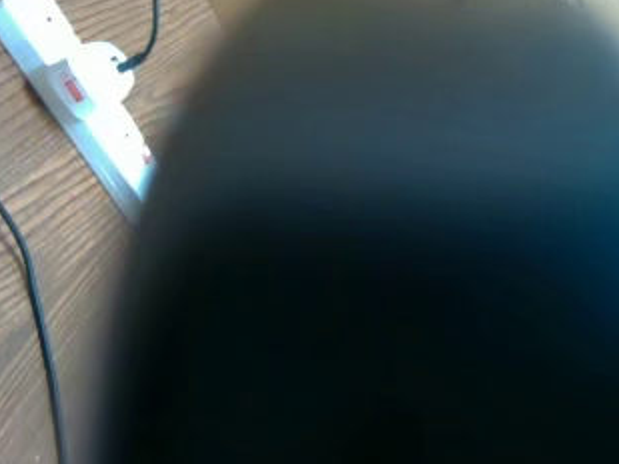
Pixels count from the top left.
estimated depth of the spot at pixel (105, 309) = 0.533m.
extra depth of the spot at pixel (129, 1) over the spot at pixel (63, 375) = 0.241m.
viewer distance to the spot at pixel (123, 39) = 0.682m.
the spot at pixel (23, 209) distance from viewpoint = 0.497m.
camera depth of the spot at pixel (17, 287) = 0.469m.
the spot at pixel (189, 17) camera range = 0.830m.
